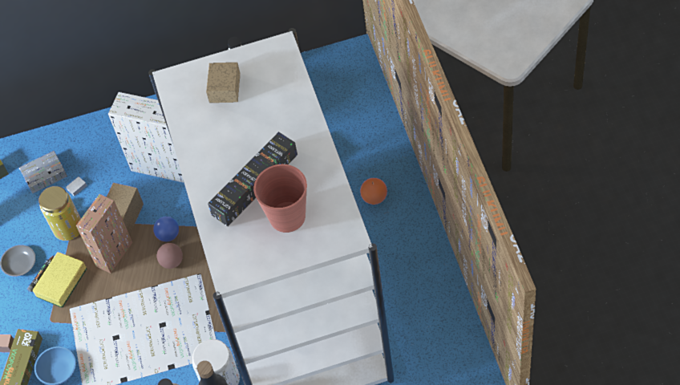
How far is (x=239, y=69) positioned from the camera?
8.358 ft

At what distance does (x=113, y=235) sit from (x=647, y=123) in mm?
1890

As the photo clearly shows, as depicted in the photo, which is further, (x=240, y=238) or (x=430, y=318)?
(x=430, y=318)

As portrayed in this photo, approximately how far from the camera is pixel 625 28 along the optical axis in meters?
4.325

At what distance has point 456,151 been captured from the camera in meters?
2.542

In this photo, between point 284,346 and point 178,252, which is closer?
point 284,346

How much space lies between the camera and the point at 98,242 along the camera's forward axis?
9.471ft

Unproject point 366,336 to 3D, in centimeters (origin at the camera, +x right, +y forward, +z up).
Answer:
(5.4, 268.7, -28.8)

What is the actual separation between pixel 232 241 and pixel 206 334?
58.1 cm

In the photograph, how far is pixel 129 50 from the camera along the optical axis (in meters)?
3.276

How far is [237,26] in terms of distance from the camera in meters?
3.317

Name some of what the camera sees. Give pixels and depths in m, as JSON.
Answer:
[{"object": "ball", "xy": [166, 228], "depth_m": 2.981}]

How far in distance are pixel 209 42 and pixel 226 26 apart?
6.5 cm

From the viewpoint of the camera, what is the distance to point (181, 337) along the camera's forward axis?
2892 millimetres

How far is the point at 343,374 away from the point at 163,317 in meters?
0.427

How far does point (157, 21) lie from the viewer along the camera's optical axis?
321.9 cm

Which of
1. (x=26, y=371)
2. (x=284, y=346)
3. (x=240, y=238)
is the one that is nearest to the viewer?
(x=240, y=238)

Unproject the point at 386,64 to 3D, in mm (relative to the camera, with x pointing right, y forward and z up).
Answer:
(108, 3134, 299)
